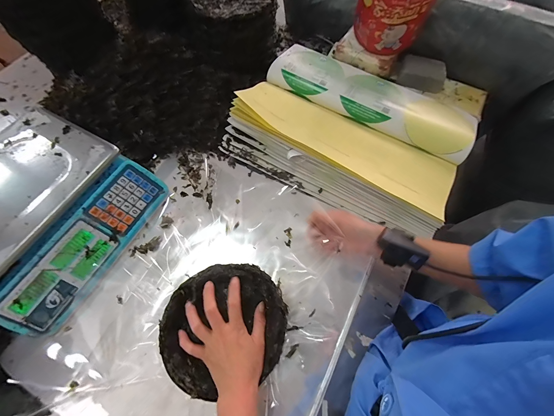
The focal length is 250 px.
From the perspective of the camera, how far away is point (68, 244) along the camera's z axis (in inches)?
17.36

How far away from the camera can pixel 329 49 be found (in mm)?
725

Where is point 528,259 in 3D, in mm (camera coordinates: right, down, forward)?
(275, 56, 276)

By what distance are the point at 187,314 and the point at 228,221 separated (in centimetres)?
19.0

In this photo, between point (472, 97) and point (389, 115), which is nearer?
point (389, 115)

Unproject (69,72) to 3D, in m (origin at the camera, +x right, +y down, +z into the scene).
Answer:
(-0.517, -0.338, 0.631)

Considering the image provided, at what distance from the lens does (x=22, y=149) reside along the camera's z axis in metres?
0.47

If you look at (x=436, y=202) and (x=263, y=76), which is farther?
(x=263, y=76)

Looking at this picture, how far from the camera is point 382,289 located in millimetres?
479

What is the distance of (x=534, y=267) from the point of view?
0.889ft

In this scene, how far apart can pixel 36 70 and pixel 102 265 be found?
647 mm

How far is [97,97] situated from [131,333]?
53.5 centimetres

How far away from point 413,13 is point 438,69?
7.40 inches

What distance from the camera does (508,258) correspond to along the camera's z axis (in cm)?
29.8

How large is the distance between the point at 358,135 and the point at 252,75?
0.31 m

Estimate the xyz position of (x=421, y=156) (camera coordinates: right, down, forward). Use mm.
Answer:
(323, -116, 566)

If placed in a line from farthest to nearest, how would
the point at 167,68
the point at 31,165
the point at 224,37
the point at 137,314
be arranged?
the point at 167,68 > the point at 224,37 > the point at 31,165 > the point at 137,314

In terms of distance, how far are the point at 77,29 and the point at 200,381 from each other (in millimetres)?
809

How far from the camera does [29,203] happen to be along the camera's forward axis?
0.43m

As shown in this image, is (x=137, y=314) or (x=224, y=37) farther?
(x=224, y=37)

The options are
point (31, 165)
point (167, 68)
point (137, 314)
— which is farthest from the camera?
point (167, 68)

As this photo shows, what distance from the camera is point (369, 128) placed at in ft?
1.93

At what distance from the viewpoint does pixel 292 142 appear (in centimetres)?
52.1
